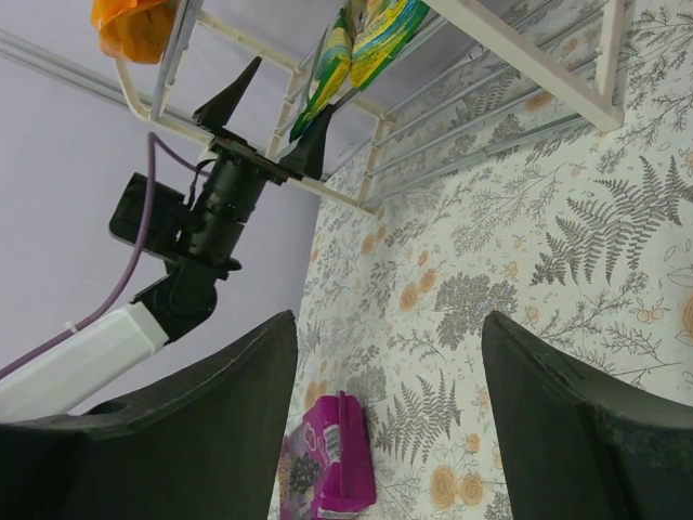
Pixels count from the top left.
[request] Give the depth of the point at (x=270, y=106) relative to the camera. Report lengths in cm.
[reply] 91.4 centimetres or so.
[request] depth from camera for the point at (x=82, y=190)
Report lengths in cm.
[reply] 86.0 centimetres or so.
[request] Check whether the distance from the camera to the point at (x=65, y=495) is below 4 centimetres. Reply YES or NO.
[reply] NO
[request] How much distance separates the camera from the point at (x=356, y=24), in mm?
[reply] 433 millimetres from the camera.
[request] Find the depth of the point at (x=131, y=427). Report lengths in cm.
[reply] Close to 6.3 centimetres.
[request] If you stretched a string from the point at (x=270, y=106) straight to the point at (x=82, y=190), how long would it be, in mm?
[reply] It comes to 361 millimetres.
